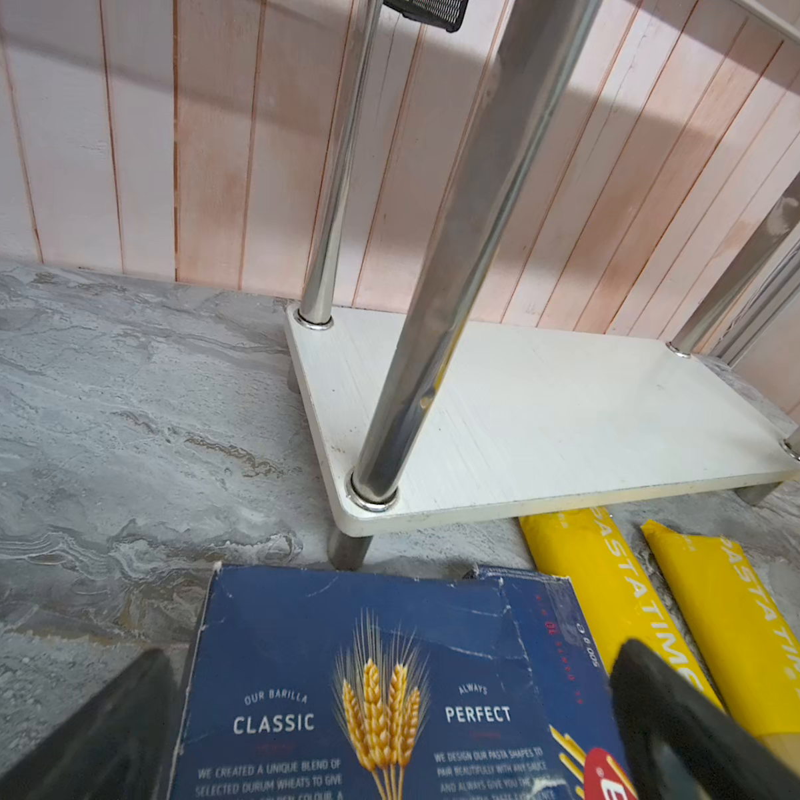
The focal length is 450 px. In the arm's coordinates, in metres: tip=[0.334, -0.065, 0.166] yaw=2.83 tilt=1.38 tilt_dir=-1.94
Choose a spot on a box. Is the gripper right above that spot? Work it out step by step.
Box: pixel (353, 693)
Spot straight below the gripper: (326, 782)
Offset right in the picture ~ 0.008 m
Offset up in the picture ~ 0.026 m
Picture right, in the arm's axes = (cos(yaw), sin(yaw)) = (cos(2.83), sin(2.83)) = (-0.952, 0.307)
Picture up, in the arm's axes = (-sin(yaw), cos(yaw)) = (-0.307, -0.952)
Move = offset right * picture right + offset up * picture up = 0.008 * (-0.952, 0.307) + 0.026 * (-0.307, -0.952) = (-0.016, -0.022) m
New position = tip + move = (0.334, -0.065) + (-0.016, -0.022) = (0.318, -0.087) m
Distance to move = sqrt((-0.016)**2 + (-0.022)**2) = 0.027 m
Lined up (within 0.02 m)? 0.027 >= 0.02, so no
